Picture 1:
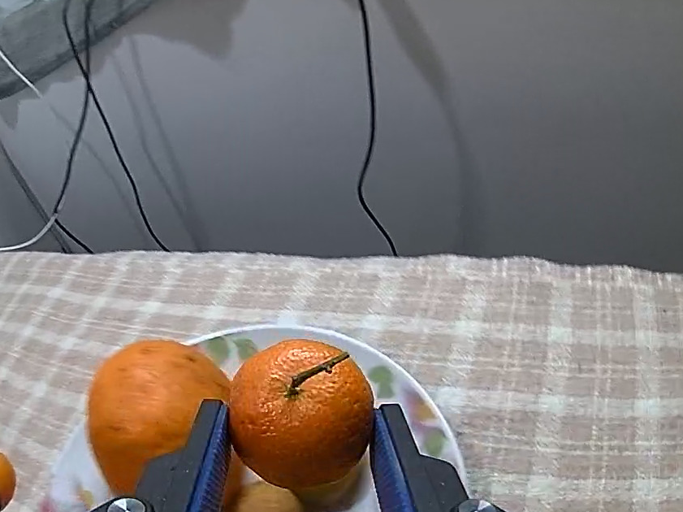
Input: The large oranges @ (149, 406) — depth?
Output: Its depth is about 0.156 m.
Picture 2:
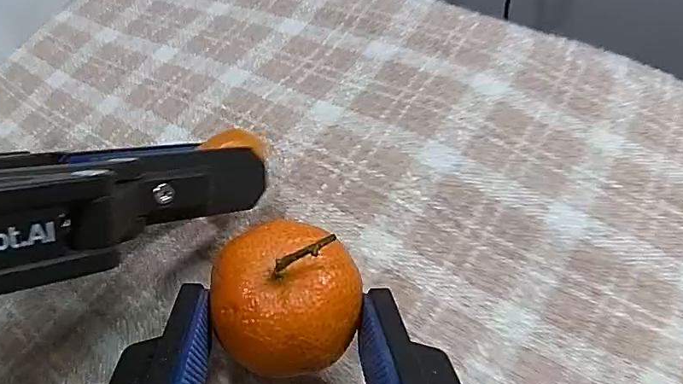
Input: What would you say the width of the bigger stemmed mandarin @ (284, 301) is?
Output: Best guess: 0.034 m.
